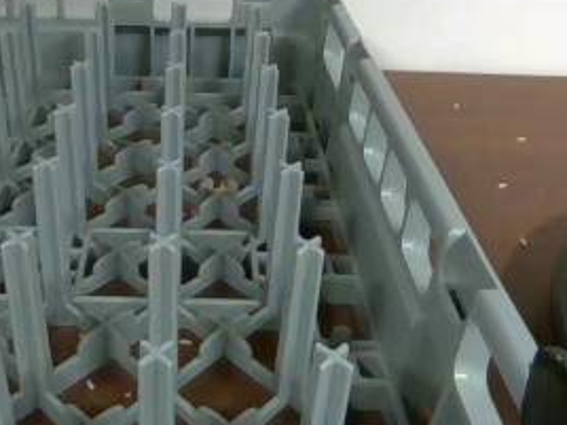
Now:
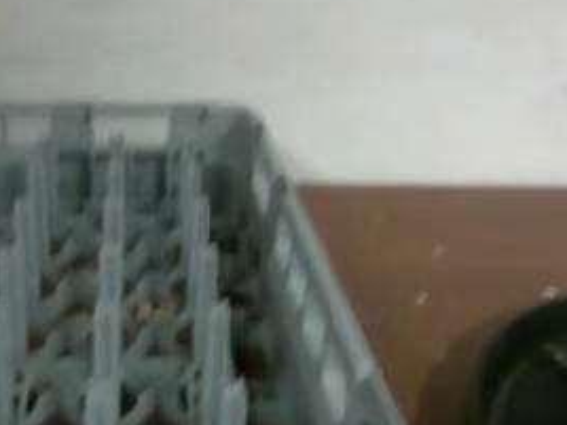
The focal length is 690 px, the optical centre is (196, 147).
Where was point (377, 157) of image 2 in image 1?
[456, 41]
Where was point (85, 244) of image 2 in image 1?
[145, 119]
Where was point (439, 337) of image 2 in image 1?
[522, 222]
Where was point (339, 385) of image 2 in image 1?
[422, 254]
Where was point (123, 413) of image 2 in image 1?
[185, 279]
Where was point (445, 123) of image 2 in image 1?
[535, 4]
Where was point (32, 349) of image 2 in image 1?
[91, 216]
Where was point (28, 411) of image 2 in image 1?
[86, 275]
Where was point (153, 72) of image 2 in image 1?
out of view
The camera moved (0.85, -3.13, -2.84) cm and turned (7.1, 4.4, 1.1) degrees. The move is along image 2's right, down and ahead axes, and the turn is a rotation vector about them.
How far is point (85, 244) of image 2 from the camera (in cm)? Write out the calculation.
Match in image 1: (145, 119)
Lens distortion: small
Without the rotation = (145, 119) rotated by (-7.1, -4.4, -1.1) degrees = (91, 206)
Shift in y = 206 − 244 = -38 px
Pixels from centre = 206 − 147 = 59 px
Depth = (focal length × move down − pixels from centre × move ahead) ÷ shift = (690 × (-3.13) − 59 × (-2.84)) ÷ (-38) = (-2159.7 − (-167.56)) ÷ (-38) = -1992.14 ÷ (-38) = 52.4 cm
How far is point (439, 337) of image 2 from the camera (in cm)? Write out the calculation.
Match in image 1: (522, 222)
Lens distortion: small
Without the rotation = (522, 222) rotated by (-7.1, -4.4, -1.1) degrees = (467, 300)
Shift in y = 300 − 337 = -37 px
Pixels from centre = 300 − 147 = 153 px
Depth = (focal length × move down − pixels from centre × move ahead) ÷ shift = (690 × (-3.13) − 153 × (-2.84)) ÷ (-37) = (-2159.7 − (-434.52)) ÷ (-37) = -1725.18 ÷ (-37) = 46.6 cm
